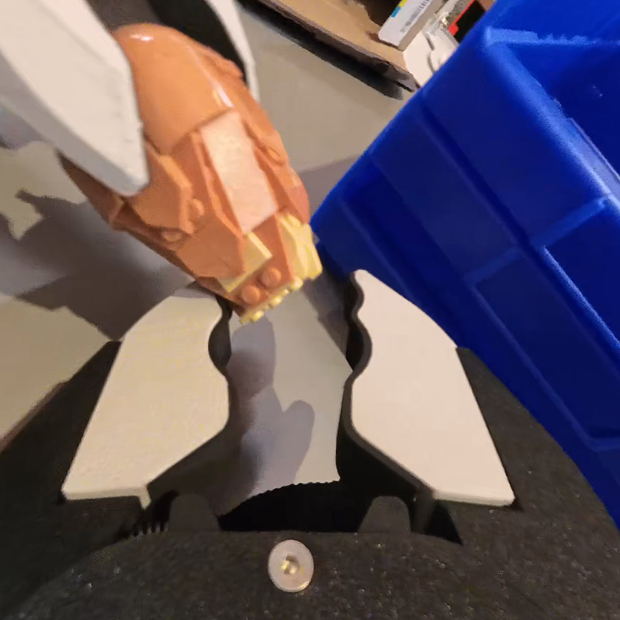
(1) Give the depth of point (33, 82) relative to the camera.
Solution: approx. 6.2 cm
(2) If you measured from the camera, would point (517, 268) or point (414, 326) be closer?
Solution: point (414, 326)
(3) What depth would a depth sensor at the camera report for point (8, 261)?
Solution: approx. 13.9 cm
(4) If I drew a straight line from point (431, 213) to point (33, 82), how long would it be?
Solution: approx. 12.7 cm
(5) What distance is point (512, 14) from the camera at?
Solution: approx. 11.6 cm
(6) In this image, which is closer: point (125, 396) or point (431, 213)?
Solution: point (125, 396)
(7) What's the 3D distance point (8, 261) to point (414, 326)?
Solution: approx. 14.9 cm
